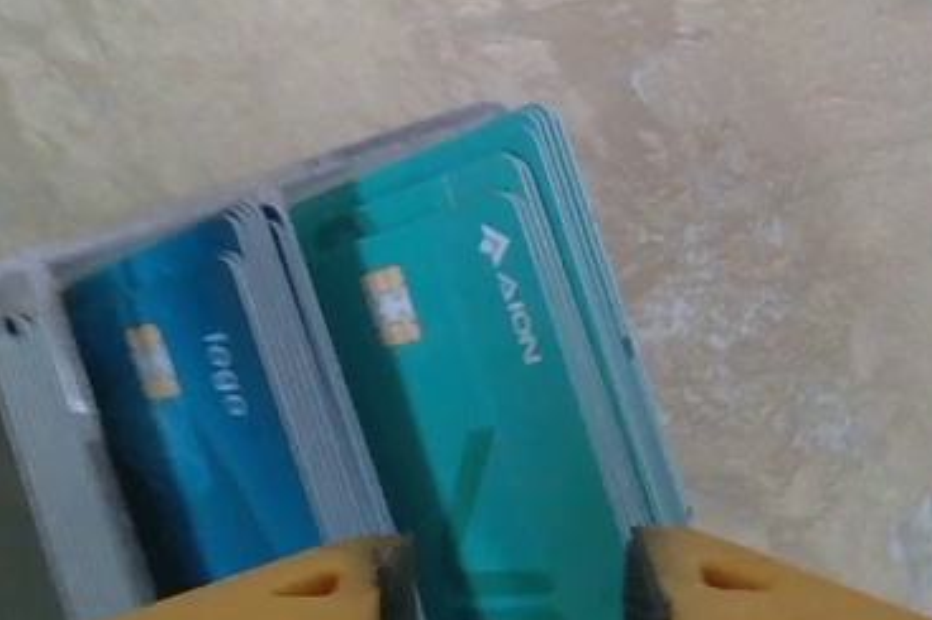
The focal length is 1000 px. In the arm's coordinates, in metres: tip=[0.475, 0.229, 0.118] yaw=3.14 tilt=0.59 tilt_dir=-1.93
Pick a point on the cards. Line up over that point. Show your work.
Cards: pixel (472, 375)
Spot straight below the gripper: (453, 492)
Error right in the image ≈ 0.002 m
Error up in the image ≈ 0.016 m
Image right, in the arm's axes = (cos(yaw), sin(yaw)) = (cos(3.14), sin(3.14)) = (-1.000, 0.002)
Image up, in the arm's axes = (-sin(yaw), cos(yaw)) = (-0.002, -1.000)
Move = error right × image right + error up × image up = 0.002 × (-1.000, 0.002) + 0.016 × (-0.002, -1.000) = (-0.002, -0.016) m
Goal = tip + move = (0.475, 0.229) + (-0.002, -0.016) = (0.473, 0.213) m
Distance to move = √((-0.002)² + (-0.016)²) = 0.016 m
Already lined up (within 0.02 m)? 0.016 < 0.02, so yes
